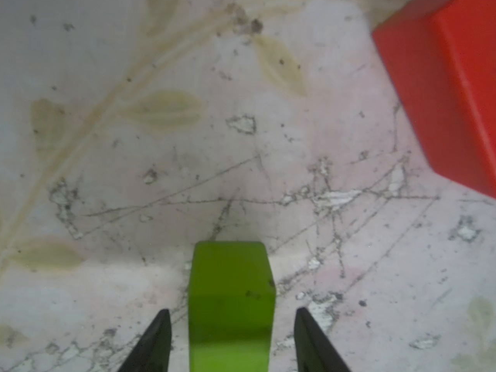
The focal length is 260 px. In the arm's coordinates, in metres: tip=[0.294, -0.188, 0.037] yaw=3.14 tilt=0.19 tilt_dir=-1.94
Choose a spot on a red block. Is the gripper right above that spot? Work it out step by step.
Red block: at (479, 51)
Spot straight below the gripper: (230, 279)
Error right in the image ≈ 0.062 m
Error up in the image ≈ 0.085 m
Image right, in the arm's axes = (cos(yaw), sin(yaw)) = (cos(3.14), sin(3.14)) = (-1.000, 0.002)
Image up, in the arm's axes = (-sin(yaw), cos(yaw)) = (-0.002, -1.000)
Move = error right × image right + error up × image up = 0.062 × (-1.000, 0.002) + 0.085 × (-0.002, -1.000) = (-0.062, -0.085) m
Goal = tip + move = (0.294, -0.188) + (-0.062, -0.085) = (0.232, -0.273) m
Distance to move = √((-0.062)² + (-0.085)²) = 0.105 m
Lined up (within 0.02 m)? 0.105 ≥ 0.02, so no
